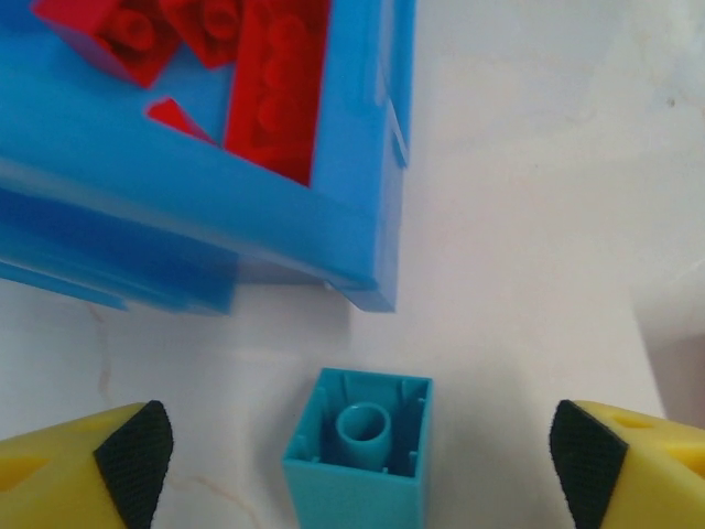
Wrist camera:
<question>Depth estimate for the blue bin at <369, 154>, please. Reply in plain English.</question>
<answer>Roughly 8.9 cm from the viewpoint.</answer>
<question>How far into the scene is the spot at <290, 63>, counting from the camera? Reply in plain English.</question>
<answer>About 14.2 cm from the camera.</answer>
<question>Give the depth of the spot at <403, 23> relative to the camera. Reply in plain English.</question>
<answer>Close to 13.1 cm.</answer>
<question>Need the closer of the spot at <98, 94> and the spot at <452, 509> to the camera. Reply in plain English.</question>
<answer>Pretty sure it's the spot at <452, 509>.</answer>
